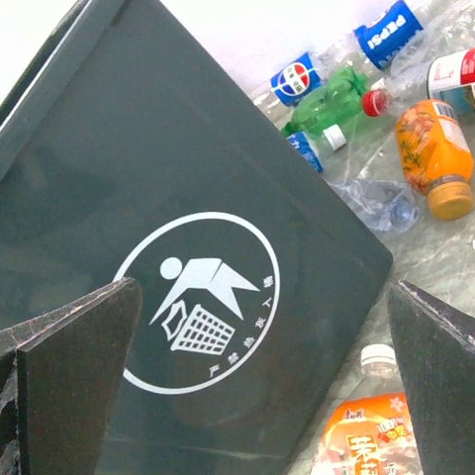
**If the gripper swept sideways toward the orange bottle at (x=436, y=158), which of its sides, right or left, would the gripper reach first, as seen from the camera?**
Left.

**A crop window starts centred on the image; to bring it closer to the white cap at (x=378, y=353), should it slide left or right?**
Right.

**Is the gripper's left side, from the camera's view, the side facing the orange bottle at (x=436, y=158)?**
No.

